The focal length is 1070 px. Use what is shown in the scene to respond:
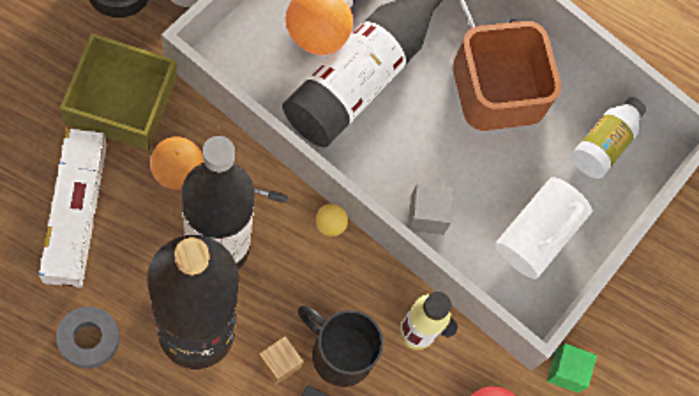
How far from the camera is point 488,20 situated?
1.46 metres

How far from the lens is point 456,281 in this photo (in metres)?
1.25

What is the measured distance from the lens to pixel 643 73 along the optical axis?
138.6cm

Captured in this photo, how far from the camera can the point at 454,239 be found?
1.35 metres

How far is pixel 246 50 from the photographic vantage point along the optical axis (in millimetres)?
1402

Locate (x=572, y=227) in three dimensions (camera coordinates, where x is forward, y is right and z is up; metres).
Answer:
(1.250, 0.263, -0.034)

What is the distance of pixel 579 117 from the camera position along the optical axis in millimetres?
1427

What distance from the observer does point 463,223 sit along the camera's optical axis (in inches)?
53.33

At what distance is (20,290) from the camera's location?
4.142ft

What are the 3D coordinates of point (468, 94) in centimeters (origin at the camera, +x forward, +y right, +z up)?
(137.4, 15.3, 13.1)

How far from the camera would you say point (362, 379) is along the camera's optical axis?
1.26m

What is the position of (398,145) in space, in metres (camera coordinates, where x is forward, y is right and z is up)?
(1.381, 0.063, 0.066)
